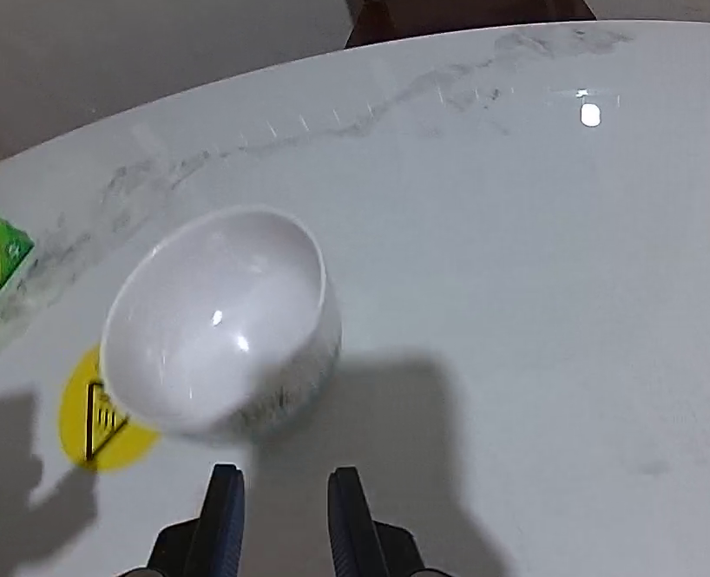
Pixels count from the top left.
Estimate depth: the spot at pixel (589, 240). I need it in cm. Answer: The spot at pixel (589, 240) sits about 25.9 centimeters away.
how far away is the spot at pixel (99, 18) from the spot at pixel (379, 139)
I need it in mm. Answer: Roughly 951 millimeters.
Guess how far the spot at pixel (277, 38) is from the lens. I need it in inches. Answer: Looks like 39.5 inches.
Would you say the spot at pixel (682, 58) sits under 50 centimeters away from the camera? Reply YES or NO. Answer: YES
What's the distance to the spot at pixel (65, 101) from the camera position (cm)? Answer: About 112.7 centimeters from the camera.
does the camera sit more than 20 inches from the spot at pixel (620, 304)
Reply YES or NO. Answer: NO
